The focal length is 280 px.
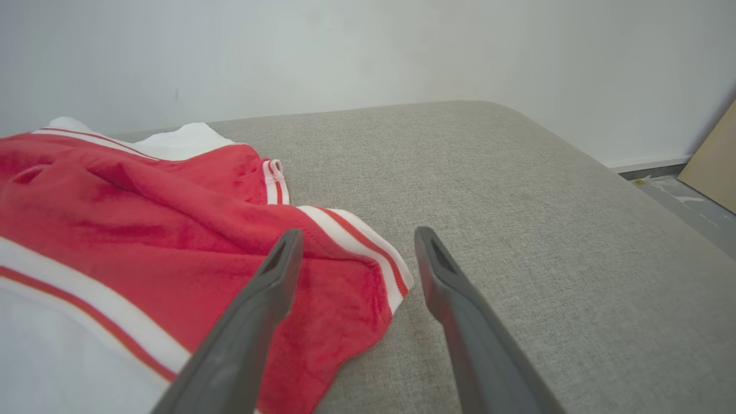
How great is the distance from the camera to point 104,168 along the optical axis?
170mm

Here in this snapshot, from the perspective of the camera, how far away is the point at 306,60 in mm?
469

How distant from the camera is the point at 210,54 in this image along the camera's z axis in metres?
0.436

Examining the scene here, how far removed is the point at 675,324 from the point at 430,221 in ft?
0.464

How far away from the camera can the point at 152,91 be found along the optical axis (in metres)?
0.449

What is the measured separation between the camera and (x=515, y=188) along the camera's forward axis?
0.226m

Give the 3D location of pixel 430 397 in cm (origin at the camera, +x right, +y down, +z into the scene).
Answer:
(2.5, 7.0, 11.6)

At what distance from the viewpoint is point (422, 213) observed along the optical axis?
0.197 m

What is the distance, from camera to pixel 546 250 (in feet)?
0.584

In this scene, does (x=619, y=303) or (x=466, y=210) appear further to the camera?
(x=466, y=210)

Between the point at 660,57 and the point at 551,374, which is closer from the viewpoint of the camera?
the point at 551,374

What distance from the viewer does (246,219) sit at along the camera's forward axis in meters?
0.154

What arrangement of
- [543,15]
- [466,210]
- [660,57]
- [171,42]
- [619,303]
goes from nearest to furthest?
[619,303]
[466,210]
[171,42]
[543,15]
[660,57]

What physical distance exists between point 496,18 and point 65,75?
704mm

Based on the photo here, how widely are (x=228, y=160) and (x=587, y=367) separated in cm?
26.2

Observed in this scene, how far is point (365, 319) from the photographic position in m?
0.139

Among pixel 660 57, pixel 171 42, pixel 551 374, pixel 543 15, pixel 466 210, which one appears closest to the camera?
pixel 551 374

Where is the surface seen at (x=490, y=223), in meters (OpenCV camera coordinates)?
(0.083, -0.004, 0.194)

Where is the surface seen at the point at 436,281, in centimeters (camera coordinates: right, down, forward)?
(2.0, 1.6, 8.7)

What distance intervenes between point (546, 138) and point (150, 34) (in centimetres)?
56.3

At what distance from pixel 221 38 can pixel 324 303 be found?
19.06 inches

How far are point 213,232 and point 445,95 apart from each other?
53.0cm
